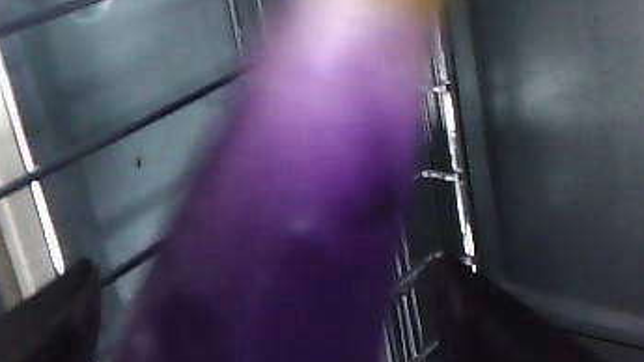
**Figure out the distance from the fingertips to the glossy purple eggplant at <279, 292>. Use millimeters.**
2

